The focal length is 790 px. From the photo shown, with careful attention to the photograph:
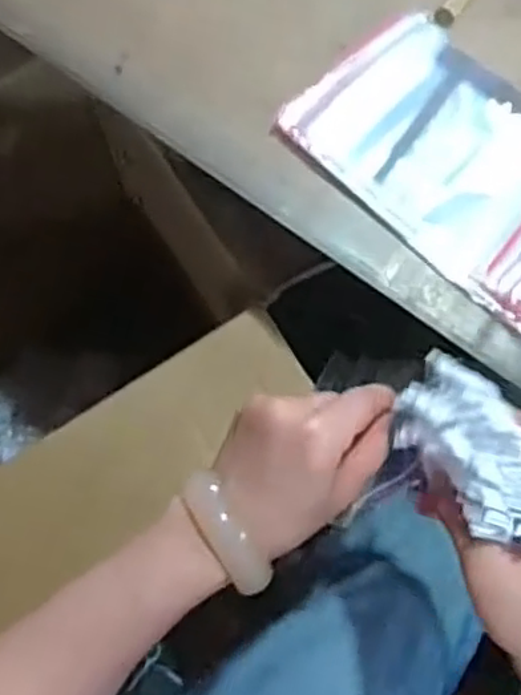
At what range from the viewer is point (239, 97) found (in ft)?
1.779

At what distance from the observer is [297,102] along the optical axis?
0.520 meters

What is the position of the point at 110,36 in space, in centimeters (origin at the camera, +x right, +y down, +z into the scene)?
(-10.9, -22.8, 56.2)

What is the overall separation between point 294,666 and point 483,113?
38.8 cm

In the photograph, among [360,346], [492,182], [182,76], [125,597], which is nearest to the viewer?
[125,597]

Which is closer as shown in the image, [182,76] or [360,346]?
[182,76]

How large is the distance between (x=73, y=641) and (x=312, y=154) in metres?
0.320

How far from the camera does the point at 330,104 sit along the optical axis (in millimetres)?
520

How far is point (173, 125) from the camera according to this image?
528 millimetres

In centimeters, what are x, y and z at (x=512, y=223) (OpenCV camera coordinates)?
(15.8, -7.9, 49.1)

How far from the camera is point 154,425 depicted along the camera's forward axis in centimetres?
58.4

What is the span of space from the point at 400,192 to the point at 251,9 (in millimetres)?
190

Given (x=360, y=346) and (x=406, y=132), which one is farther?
(x=360, y=346)

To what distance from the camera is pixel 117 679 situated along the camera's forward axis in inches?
16.41

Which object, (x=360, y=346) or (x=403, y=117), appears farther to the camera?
(x=360, y=346)

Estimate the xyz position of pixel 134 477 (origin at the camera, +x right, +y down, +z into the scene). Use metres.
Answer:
(-0.092, 0.093, 0.586)

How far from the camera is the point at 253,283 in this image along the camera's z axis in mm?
620

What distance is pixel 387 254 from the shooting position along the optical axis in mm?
502

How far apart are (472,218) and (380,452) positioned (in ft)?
0.540

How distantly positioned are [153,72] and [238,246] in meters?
0.143

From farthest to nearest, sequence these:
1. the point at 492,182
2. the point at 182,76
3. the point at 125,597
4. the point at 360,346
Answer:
the point at 360,346 > the point at 182,76 > the point at 492,182 > the point at 125,597

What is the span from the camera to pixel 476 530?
1.237 ft

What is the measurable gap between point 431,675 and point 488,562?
233mm
